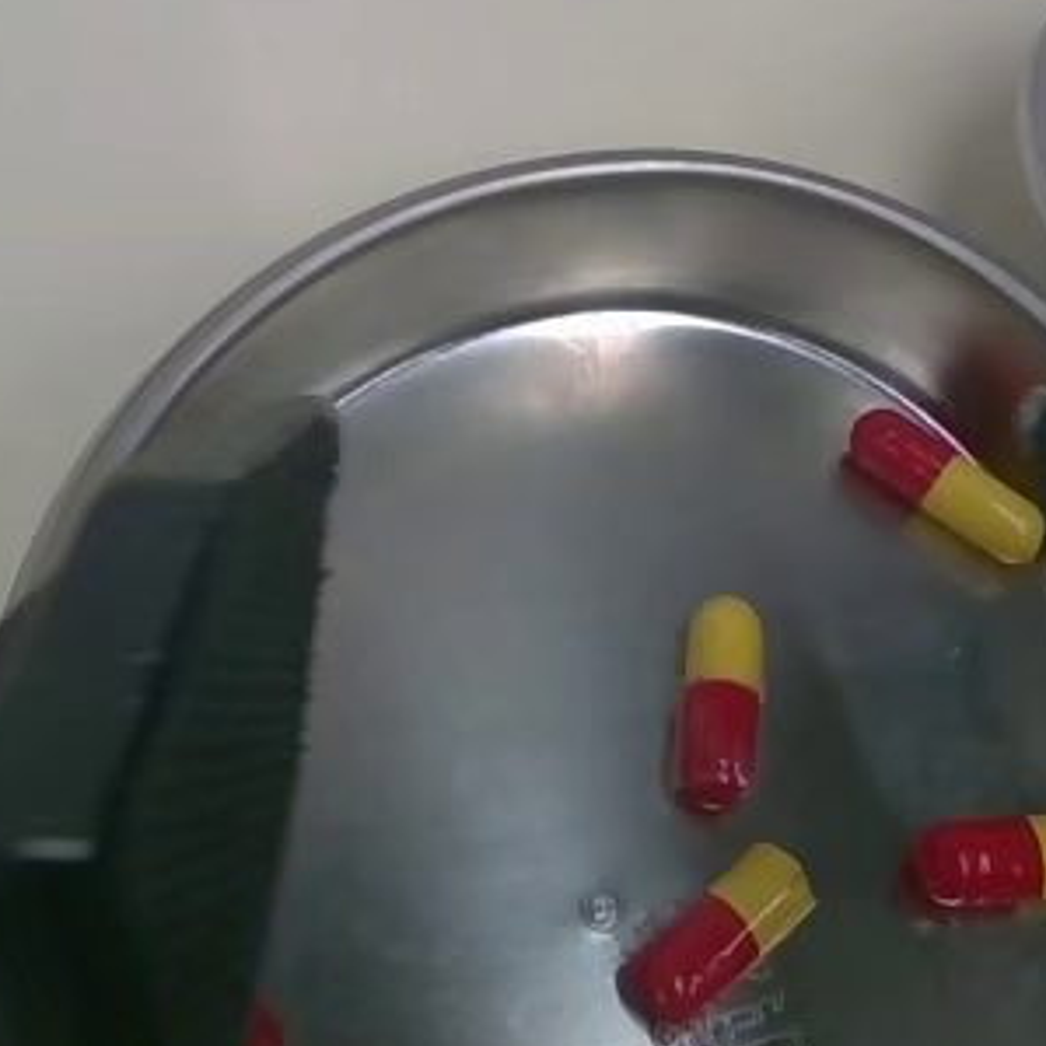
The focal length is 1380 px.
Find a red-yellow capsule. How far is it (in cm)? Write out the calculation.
Position in the image: (722, 680)
Edge pixels: (718, 599), (718, 813)
Size in the image = 813 − 599 = 214 px
Real size ≈ 2.1 cm
Depth = focal length × real size ÷ size in the image = 1380 × 2.1 ÷ 214 = 13.5 cm
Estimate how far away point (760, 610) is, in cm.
14.2
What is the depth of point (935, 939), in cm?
12.3
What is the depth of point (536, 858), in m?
0.124
